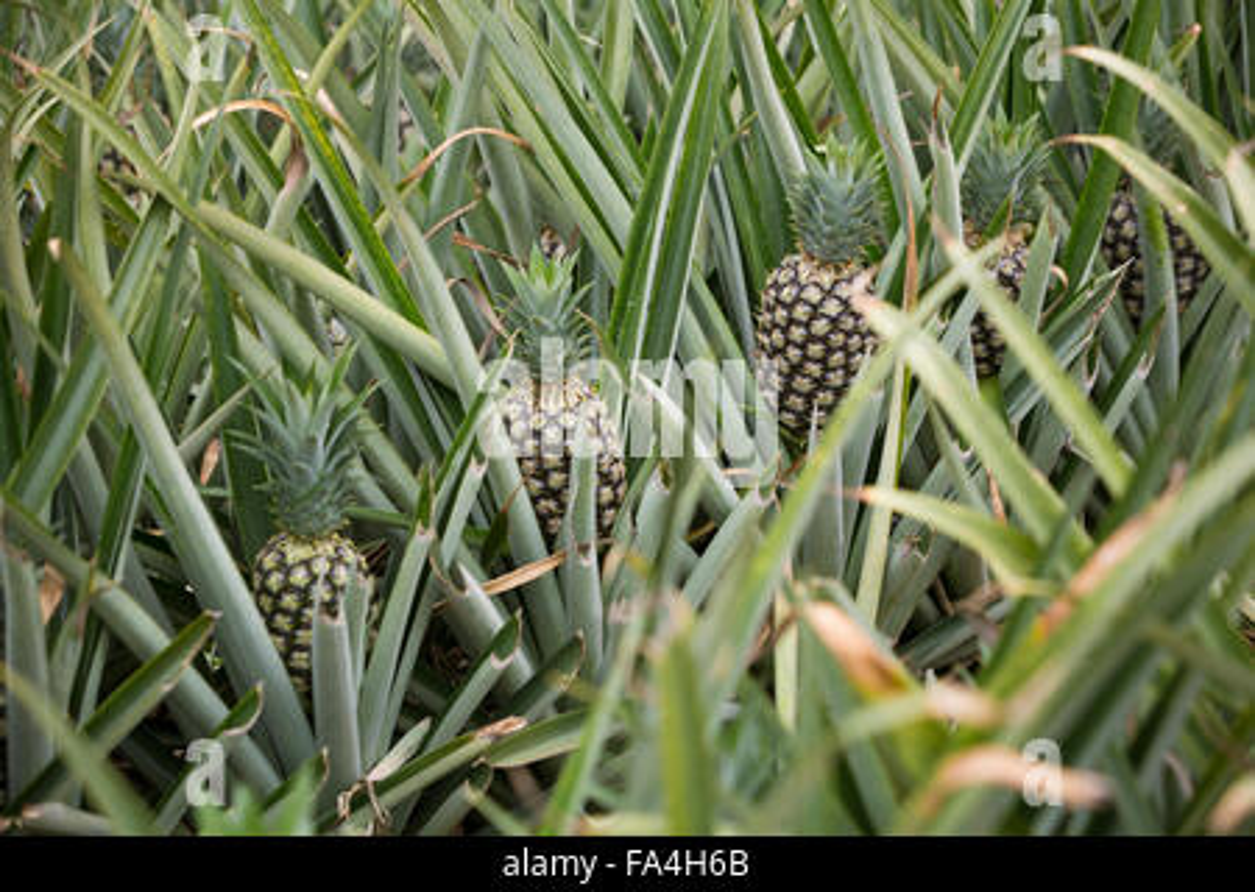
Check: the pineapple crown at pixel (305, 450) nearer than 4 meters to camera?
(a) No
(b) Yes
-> (b) Yes
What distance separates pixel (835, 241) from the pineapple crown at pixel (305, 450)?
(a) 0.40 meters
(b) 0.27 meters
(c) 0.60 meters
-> (c) 0.60 meters
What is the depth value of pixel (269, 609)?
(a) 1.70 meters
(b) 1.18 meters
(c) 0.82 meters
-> (a) 1.70 meters
